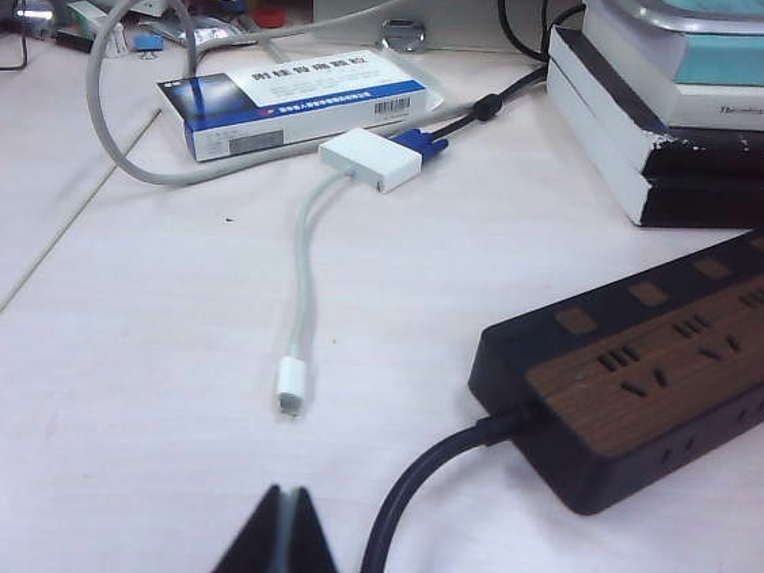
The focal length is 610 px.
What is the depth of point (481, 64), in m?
0.586
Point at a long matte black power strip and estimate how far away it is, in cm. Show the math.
Location: (639, 372)
Edges: (611, 284), (677, 467)
Size in pixels = sqrt((677 - 611)^2 + (467 - 284)^2) = 195 px
True size: about 7.8 cm
Depth = focal length * true size / size in pixels = 610 * 7.8 / 195 = 24.4 cm
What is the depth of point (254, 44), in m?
0.624
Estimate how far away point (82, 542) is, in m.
0.211
